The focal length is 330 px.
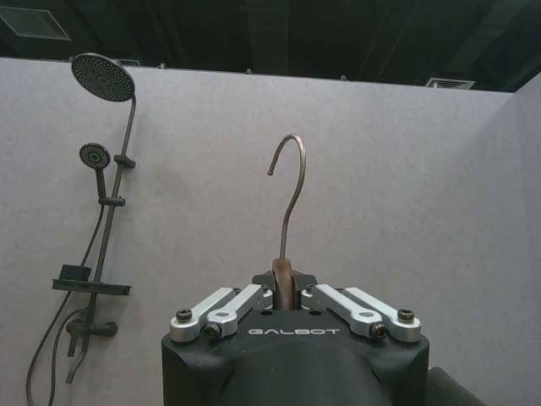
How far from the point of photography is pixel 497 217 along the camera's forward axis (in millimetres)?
1419

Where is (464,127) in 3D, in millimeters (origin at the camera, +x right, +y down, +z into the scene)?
(917, -362, 1520)

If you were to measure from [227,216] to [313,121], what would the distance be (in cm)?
59.1

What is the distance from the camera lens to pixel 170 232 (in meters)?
1.43

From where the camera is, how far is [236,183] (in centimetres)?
147.3

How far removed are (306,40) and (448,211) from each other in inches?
108.93

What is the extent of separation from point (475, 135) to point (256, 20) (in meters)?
2.56

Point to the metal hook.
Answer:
[293, 201]

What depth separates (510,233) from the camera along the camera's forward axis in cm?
140.1

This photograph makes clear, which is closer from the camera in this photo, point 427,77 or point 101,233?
point 101,233

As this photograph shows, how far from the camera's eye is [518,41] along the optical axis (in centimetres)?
323.0

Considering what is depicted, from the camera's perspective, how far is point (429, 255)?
4.543 ft

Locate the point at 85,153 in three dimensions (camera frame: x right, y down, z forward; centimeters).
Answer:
(-70.2, -20.1, 127.7)

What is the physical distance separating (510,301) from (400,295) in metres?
0.45

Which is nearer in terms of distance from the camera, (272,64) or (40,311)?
(40,311)

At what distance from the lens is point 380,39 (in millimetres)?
3390

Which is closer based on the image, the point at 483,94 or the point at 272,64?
the point at 483,94

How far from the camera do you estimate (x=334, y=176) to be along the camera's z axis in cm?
147.5
